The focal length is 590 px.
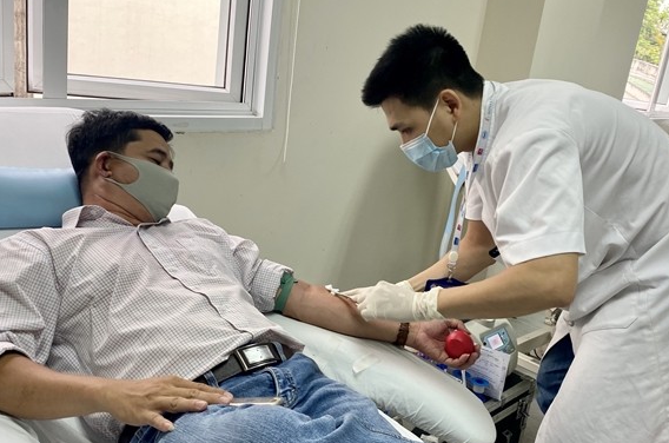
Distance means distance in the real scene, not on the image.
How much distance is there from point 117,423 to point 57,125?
0.80 metres

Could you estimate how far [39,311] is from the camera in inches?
45.2

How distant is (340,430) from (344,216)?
167cm

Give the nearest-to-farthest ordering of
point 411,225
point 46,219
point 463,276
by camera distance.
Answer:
1. point 46,219
2. point 463,276
3. point 411,225

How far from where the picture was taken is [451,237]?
290cm

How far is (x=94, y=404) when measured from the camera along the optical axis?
3.32ft

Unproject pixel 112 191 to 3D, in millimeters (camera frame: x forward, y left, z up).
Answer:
(1407, 527, 71)

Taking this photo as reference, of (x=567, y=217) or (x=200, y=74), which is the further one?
(x=200, y=74)

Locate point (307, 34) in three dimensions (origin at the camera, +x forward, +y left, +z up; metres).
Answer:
(2.25, 0.10, 0.71)

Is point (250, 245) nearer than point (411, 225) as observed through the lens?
Yes

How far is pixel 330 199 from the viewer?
2572 mm

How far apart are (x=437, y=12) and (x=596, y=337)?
70.4 inches

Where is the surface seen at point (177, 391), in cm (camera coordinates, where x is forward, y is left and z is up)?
(105, 28, -30)

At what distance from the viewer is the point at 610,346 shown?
138cm

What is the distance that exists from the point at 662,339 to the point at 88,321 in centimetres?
128

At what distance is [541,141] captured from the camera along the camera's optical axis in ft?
3.98

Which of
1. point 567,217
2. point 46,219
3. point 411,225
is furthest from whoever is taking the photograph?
point 411,225

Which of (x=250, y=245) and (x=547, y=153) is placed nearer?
(x=547, y=153)

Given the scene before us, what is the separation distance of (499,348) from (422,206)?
4.13 feet

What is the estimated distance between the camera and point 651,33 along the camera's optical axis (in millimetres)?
4899

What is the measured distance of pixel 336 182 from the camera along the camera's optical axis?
2569 millimetres

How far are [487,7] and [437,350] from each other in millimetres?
1986

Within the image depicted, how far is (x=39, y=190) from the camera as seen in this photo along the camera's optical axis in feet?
4.53
